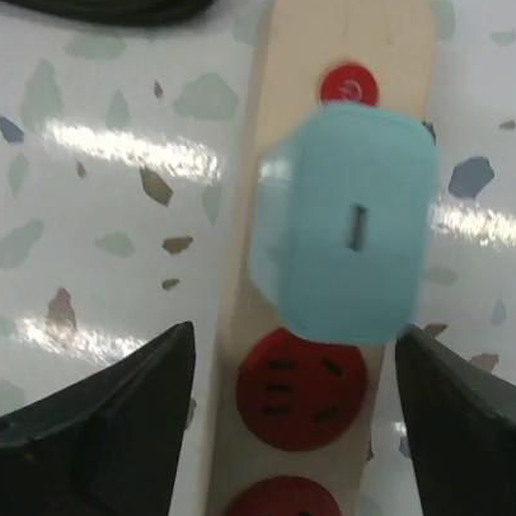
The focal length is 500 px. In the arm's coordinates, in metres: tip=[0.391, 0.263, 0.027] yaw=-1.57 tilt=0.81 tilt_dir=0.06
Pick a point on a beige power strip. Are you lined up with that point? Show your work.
Beige power strip: pixel (332, 17)
Where the gripper would land, going straight down: (293, 335)
Gap right in the image ~ 0.010 m
Gap up in the image ~ 0.088 m
Image right, in the arm's axes = (cos(yaw), sin(yaw)) = (cos(-1.57), sin(-1.57)) = (0.001, -1.000)
Image up, in the arm's axes = (-sin(yaw), cos(yaw)) = (1.000, 0.001)
Move = gap right * image right + gap up * image up = 0.010 * (0.001, -1.000) + 0.088 * (1.000, 0.001) = (0.088, -0.010) m
New position = tip + move = (0.391, 0.263) + (0.088, -0.010) = (0.479, 0.253) m
Distance to move = sqrt(0.088**2 + (-0.010)**2) = 0.089 m
Lined up (within 0.02 m)? 0.089 >= 0.02, so no
